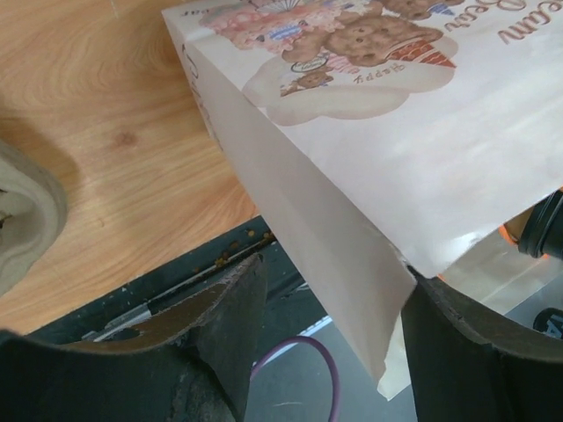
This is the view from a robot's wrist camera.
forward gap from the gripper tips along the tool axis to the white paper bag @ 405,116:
1.8 in
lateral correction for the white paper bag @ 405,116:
Right
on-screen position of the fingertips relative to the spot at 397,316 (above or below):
Above
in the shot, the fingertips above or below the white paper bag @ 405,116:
Below
